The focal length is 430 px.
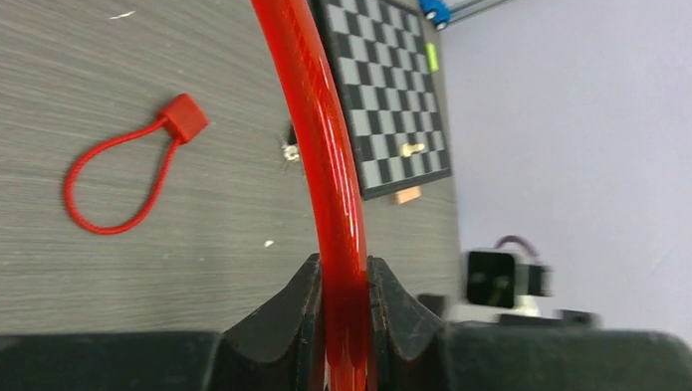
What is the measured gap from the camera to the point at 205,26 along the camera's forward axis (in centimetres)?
43.1

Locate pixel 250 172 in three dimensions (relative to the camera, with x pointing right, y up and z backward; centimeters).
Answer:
(-9.8, 2.3, -44.6)

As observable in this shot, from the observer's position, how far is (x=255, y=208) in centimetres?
44.3

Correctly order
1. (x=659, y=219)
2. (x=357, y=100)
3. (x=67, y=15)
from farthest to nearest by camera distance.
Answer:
(x=659, y=219) > (x=357, y=100) > (x=67, y=15)

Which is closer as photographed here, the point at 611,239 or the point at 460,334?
the point at 460,334

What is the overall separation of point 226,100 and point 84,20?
0.136 metres

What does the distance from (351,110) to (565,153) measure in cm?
45.6

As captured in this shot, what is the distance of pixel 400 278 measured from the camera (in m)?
0.654

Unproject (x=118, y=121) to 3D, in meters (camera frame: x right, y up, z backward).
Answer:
(-0.180, 0.058, -0.344)

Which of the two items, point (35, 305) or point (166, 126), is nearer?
point (35, 305)

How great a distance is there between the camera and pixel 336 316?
0.368 feet

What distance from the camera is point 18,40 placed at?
298 millimetres

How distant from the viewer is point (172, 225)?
0.366 m

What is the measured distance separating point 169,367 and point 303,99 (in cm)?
7.9

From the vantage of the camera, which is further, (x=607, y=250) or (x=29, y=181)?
(x=607, y=250)

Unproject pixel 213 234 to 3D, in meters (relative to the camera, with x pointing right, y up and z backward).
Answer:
(-0.122, -0.036, -0.398)

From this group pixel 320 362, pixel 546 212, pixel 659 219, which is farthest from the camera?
pixel 546 212

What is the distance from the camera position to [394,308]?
0.094m

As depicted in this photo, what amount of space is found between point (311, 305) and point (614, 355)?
7.2 centimetres

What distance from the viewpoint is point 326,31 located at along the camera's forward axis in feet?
1.857

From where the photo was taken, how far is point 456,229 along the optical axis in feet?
2.808

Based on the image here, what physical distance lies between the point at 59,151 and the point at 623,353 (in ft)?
1.169

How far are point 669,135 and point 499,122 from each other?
28.7 cm
